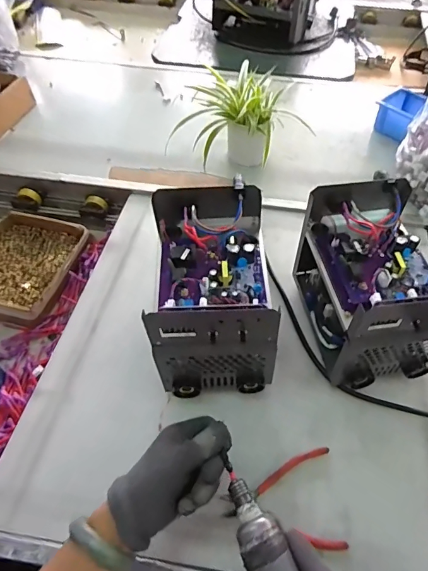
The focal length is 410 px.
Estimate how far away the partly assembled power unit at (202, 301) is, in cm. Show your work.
Edge pixels: (192, 188), (221, 388)
Physical size ≈ 28.6 cm
Apparent size = √((221 − 192)² + (388 − 188)²) = 202 px
Depth = focal length × physical size ÷ apparent size = 410 × 28.6 ÷ 202 = 58.0 cm
